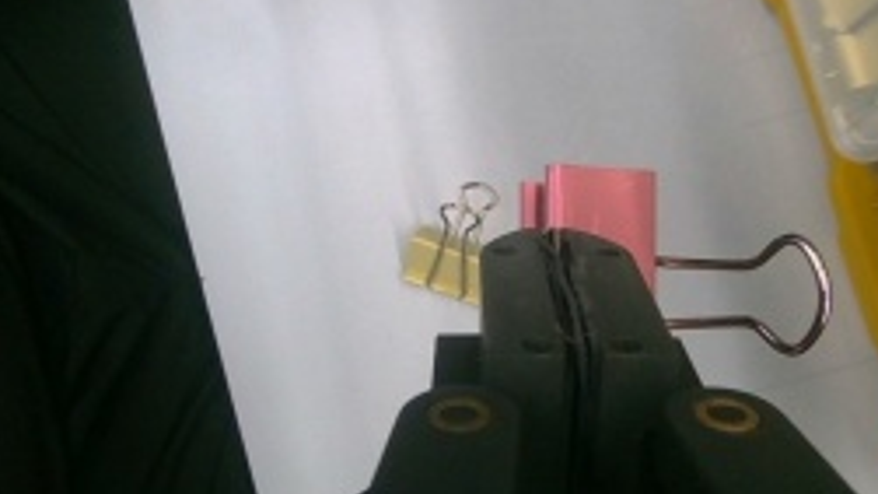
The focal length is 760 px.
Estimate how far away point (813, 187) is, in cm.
35.4
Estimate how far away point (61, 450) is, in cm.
40.8
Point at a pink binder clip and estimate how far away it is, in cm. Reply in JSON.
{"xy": [596, 197], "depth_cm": 14.8}
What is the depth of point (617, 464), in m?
0.085
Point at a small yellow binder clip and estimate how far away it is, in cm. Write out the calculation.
Position in the image: (442, 264)
Opposite edges: (438, 292), (460, 189)
Apparent size = sqrt((460 - 438)^2 + (292 - 189)^2) = 105 px
Real size ≈ 5.1 cm
Depth = focal length * real size / apparent size = 760 * 5.1 / 105 = 36.9 cm
